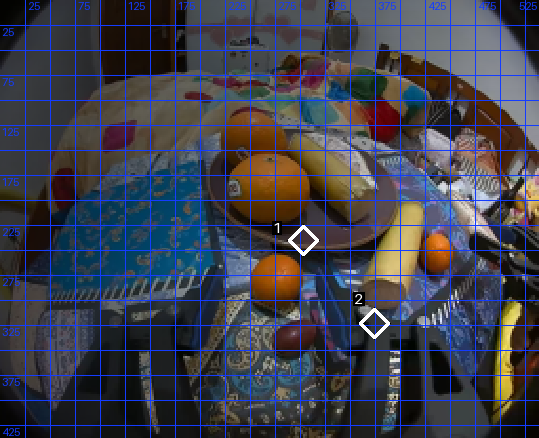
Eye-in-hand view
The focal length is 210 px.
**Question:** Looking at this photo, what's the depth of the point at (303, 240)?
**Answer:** 5.8 in

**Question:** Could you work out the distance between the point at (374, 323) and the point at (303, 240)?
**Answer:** 3.5 in

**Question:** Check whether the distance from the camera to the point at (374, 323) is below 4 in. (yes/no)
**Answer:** yes

